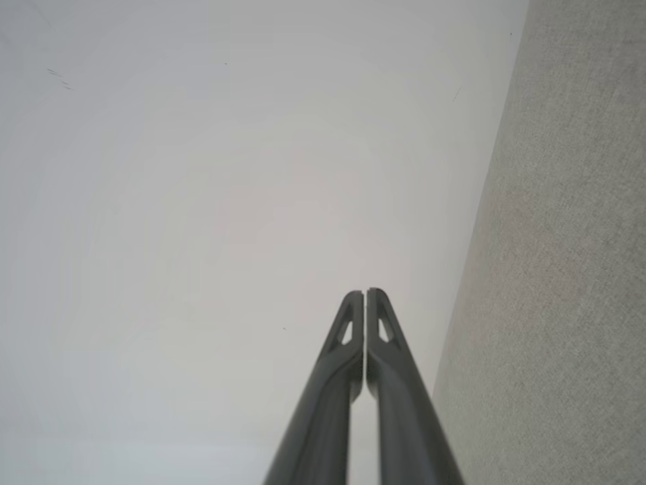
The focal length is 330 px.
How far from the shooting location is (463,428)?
363 millimetres

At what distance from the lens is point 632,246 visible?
5.57 inches

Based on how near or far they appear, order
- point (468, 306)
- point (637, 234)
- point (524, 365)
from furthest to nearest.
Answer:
1. point (468, 306)
2. point (524, 365)
3. point (637, 234)

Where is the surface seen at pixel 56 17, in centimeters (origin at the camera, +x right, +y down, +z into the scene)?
(-32.9, -27.8, 44.7)

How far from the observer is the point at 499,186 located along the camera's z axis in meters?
0.294

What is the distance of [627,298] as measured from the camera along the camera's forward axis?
14.2 cm

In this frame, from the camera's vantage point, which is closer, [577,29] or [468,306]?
[577,29]

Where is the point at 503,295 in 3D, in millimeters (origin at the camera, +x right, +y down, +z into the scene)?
(160, 46, 276)

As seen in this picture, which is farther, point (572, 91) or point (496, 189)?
point (496, 189)

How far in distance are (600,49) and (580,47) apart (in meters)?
0.018

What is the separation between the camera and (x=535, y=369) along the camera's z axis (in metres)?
0.216

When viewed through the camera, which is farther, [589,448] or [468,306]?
[468,306]

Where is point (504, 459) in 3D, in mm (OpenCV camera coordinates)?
(157, 189, 257)

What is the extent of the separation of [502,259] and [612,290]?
5.19 inches

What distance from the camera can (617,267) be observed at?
149mm

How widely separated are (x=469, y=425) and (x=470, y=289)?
0.155 meters

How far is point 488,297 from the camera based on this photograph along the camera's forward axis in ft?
1.022

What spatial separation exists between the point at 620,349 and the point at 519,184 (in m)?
0.147

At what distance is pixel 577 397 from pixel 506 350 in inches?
3.74

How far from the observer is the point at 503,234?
281 millimetres

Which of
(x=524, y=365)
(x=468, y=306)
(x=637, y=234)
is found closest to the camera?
(x=637, y=234)

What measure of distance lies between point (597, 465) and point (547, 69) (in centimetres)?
25.1

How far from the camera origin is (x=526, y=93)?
24.7 centimetres
